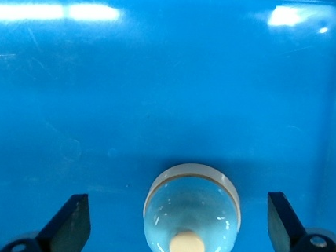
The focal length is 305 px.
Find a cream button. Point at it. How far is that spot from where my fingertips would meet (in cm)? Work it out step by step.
Where the fingertips would meet: at (178, 198), depth ≈ 16.4 cm
Cream button: at (187, 249), depth ≈ 16.6 cm
Ahead = object depth - fingertip depth = 16.6 - 16.4 = 0.2 cm
Right of the fingertips ≈ 0.5 cm
Down from the fingertips ≈ 3.0 cm
Distance = √(ahead² + right² + down²) = √(0.2² + 0.5² + 3.0²) = 3.0 cm
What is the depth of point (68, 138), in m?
0.206
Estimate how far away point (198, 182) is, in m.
0.184
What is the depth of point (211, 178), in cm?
18.9
